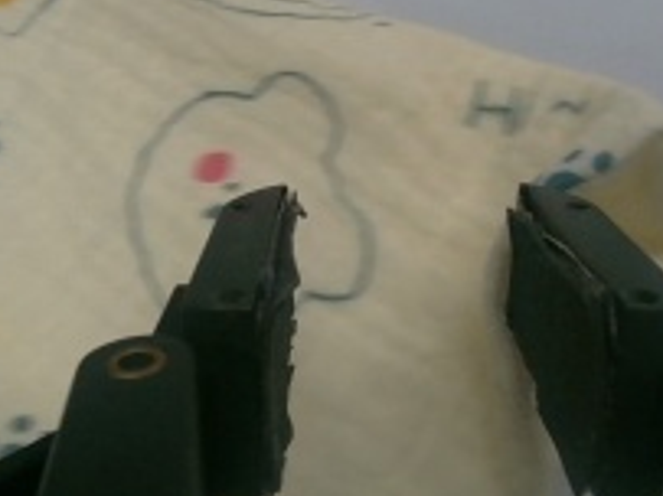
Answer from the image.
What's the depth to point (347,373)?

The depth is 0.122 m.

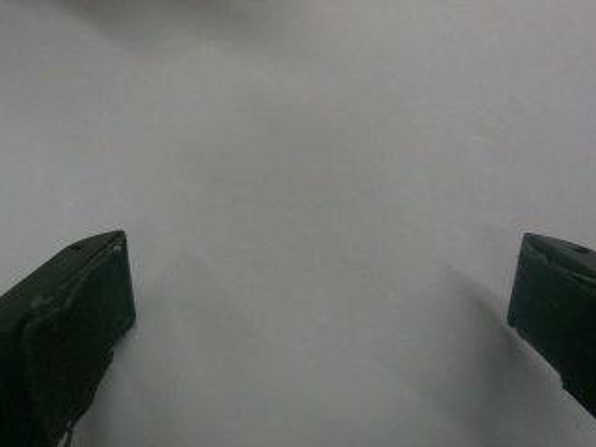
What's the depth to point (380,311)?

The depth is 0.106 m.

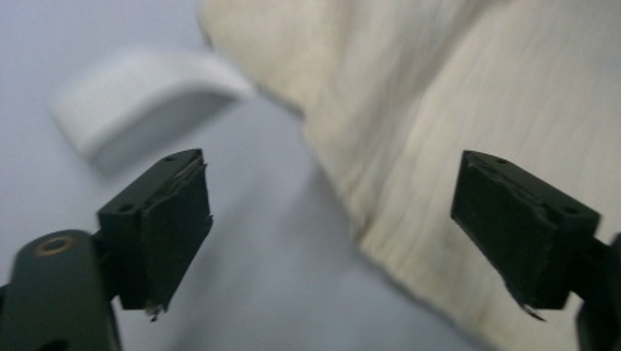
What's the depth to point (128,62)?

The depth is 0.144 m.

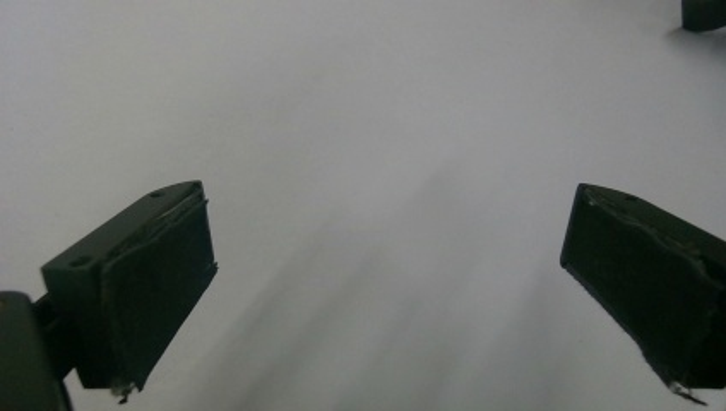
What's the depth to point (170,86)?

The depth is 0.167 m.

